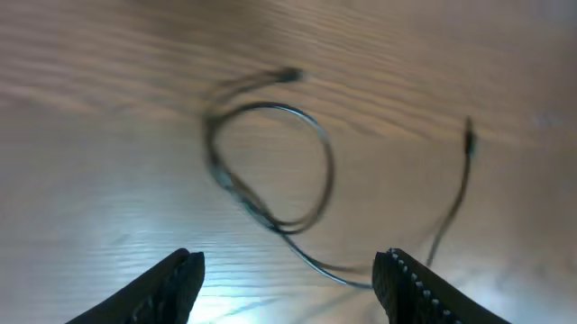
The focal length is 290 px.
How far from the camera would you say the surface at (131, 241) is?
258 mm.
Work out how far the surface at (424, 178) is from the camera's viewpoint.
372 mm.
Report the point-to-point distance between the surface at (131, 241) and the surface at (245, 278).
114 mm.
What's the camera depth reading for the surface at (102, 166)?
246 mm.
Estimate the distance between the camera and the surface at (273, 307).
312 mm.
